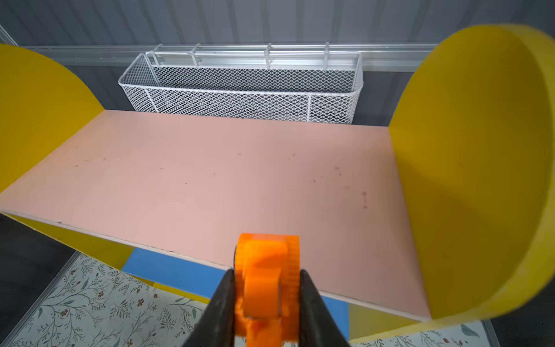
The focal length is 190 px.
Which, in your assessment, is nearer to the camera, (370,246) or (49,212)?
(370,246)

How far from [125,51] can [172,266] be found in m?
0.441

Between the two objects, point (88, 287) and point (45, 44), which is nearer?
point (45, 44)

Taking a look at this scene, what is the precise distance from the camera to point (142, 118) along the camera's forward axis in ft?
1.061

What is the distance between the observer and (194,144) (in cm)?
27.1

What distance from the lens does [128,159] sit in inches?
10.28

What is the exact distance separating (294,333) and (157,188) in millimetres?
216

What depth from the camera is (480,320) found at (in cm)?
11.9

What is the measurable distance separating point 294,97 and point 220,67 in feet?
0.599

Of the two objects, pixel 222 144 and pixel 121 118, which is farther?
pixel 121 118

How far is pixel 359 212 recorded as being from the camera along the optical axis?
193mm

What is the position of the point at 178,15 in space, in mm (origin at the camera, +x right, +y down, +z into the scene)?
(-178, -266, 333)

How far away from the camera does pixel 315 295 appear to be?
7.8 cm

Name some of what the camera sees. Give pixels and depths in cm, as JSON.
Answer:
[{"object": "orange vehicle", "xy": [266, 288], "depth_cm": 6.7}]

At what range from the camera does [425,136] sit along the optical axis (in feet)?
0.577

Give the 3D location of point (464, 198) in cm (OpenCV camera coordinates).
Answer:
(11.4, 1.4, 12.6)

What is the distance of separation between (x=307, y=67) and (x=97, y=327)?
0.758 meters

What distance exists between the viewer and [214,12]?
32.0cm
